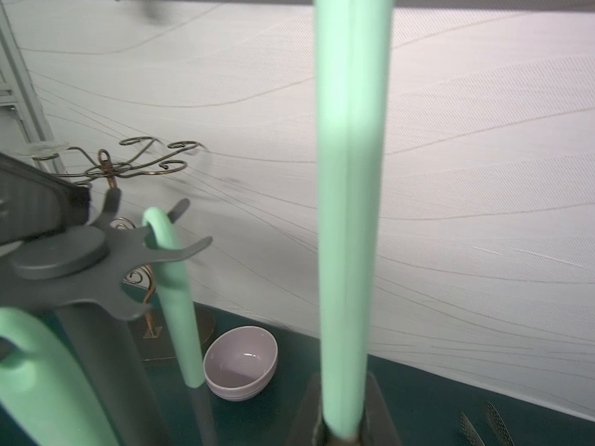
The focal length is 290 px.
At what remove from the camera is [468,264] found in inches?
16.31

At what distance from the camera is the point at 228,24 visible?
0.436m

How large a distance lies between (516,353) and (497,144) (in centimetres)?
32.9

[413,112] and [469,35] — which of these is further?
[413,112]

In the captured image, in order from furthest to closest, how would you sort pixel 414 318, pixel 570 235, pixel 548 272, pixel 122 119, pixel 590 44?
pixel 122 119 > pixel 414 318 > pixel 548 272 > pixel 570 235 > pixel 590 44

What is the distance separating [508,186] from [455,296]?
0.614ft

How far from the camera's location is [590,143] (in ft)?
0.959

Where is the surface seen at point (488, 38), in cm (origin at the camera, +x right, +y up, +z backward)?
(22.0, 19.9, -30.5)

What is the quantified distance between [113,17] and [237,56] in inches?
8.53

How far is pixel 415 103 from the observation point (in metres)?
0.368

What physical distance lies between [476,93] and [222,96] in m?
0.373

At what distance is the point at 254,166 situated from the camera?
1.695 feet

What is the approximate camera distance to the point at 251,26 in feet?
1.394

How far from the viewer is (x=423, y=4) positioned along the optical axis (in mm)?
323

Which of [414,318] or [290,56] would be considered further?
[414,318]

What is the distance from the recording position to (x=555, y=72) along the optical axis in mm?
286

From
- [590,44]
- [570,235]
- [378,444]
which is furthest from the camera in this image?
[570,235]

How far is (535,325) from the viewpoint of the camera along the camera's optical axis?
40.0cm

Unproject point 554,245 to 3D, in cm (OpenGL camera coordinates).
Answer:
(35.3, -2.9, -34.8)

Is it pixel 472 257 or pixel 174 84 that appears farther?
pixel 174 84

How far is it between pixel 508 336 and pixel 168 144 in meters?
0.669

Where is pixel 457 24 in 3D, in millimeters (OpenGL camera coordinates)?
(188, 217, -314)

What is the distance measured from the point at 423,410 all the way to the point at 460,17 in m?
0.540
